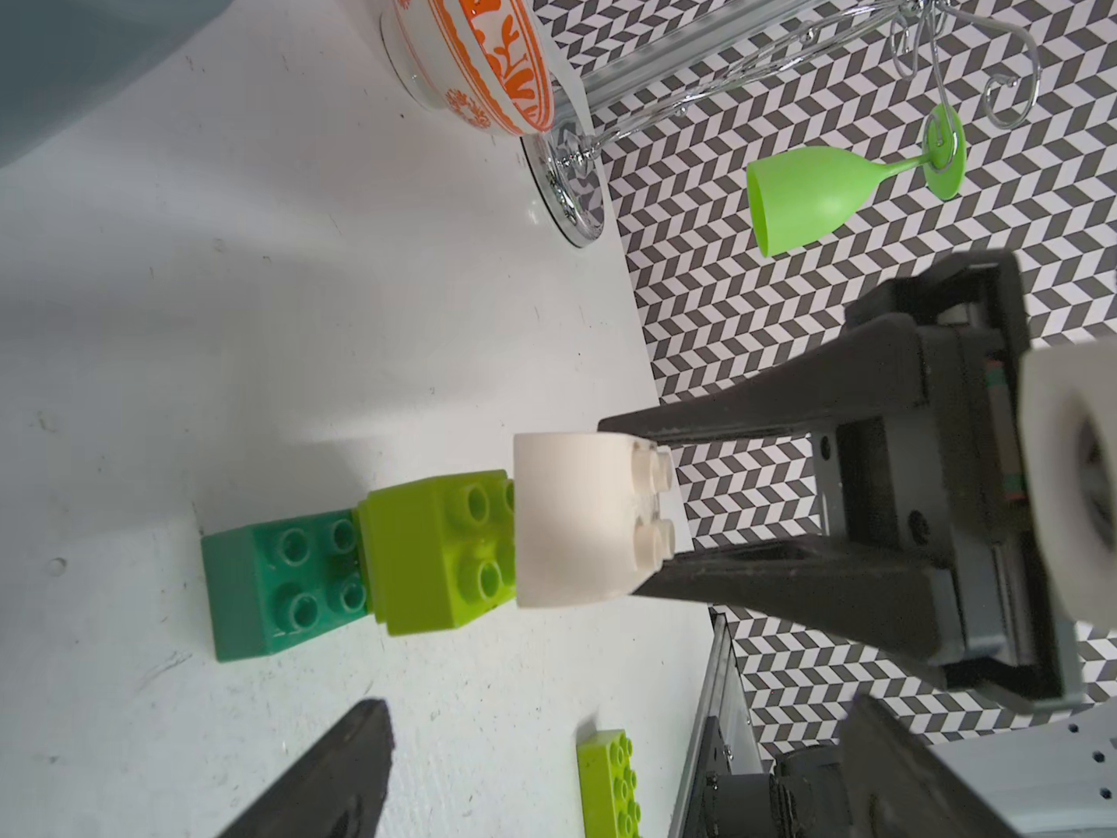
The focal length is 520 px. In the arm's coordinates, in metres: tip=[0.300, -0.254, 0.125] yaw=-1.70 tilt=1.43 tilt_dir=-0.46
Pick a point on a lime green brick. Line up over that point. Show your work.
Lime green brick: pixel (438, 525)
Spot straight below the gripper: (198, 765)
Error right in the image ≈ 0.000 m
Error up in the image ≈ 0.046 m
Image right, in the arm's axes = (cos(yaw), sin(yaw)) = (cos(-1.70), sin(-1.70)) = (-0.129, -0.992)
Image up, in the arm's axes = (-sin(yaw), cos(yaw)) = (0.992, -0.129)
Move = error right · image right + error up · image up = 0.000 · (-0.129, -0.992) + 0.046 · (0.992, -0.129) = (0.046, -0.006) m
Goal = tip + move = (0.300, -0.254) + (0.046, -0.006) = (0.346, -0.260) m
Distance to move = √(0.046² + (-0.006)²) = 0.046 m
Lined up already (within 0.02 m)? 0.046 ≥ 0.02, so no
